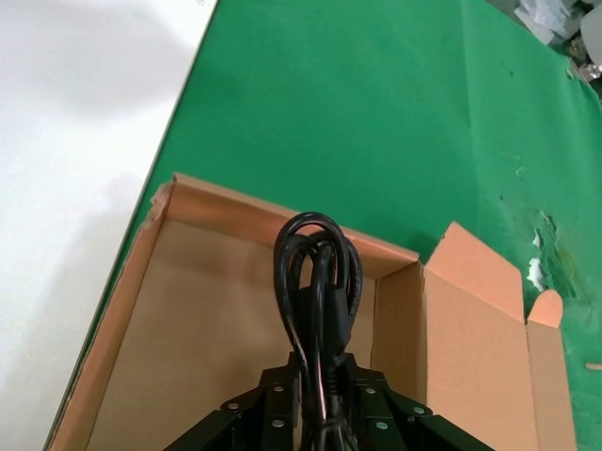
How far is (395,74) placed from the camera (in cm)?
39.9

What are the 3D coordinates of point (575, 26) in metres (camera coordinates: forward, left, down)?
(2.480, -1.850, -1.371)

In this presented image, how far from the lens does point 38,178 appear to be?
8.19 inches

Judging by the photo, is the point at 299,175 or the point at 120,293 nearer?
the point at 120,293

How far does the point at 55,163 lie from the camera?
21.5 centimetres

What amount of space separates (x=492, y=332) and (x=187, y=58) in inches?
13.06

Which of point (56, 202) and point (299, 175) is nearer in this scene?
point (56, 202)

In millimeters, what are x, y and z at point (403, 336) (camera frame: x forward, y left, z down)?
(256, -70, 76)

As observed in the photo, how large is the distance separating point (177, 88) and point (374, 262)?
196 mm

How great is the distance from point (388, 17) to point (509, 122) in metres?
0.200

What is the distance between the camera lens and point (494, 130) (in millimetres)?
444

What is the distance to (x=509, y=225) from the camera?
0.396 metres

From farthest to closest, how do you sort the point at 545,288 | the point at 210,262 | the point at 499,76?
the point at 499,76, the point at 545,288, the point at 210,262

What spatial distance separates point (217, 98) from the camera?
29.0 cm

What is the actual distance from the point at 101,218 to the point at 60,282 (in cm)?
4.2

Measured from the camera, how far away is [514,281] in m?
0.347

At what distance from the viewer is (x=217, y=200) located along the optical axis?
0.220 metres

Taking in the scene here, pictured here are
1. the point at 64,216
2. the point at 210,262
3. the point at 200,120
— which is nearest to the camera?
the point at 64,216

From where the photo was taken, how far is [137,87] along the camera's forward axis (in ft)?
0.844

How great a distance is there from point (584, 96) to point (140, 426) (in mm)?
734

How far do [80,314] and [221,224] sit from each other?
9.5 cm

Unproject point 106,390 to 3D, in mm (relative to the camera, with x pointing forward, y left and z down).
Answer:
(195, 105, 87)

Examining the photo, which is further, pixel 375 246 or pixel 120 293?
pixel 375 246
